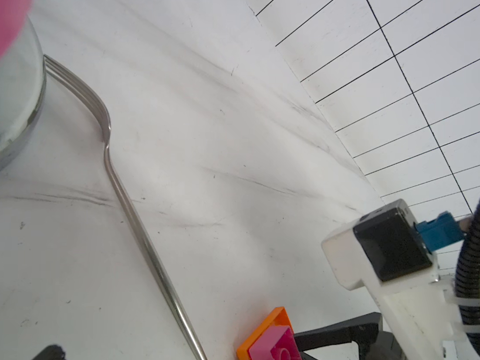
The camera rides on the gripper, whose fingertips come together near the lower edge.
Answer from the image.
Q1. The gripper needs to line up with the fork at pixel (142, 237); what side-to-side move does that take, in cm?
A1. 4.7 left

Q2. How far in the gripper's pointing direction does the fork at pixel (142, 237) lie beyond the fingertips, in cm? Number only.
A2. 9.7

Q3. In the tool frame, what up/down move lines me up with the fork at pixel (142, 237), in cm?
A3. 2.4 down

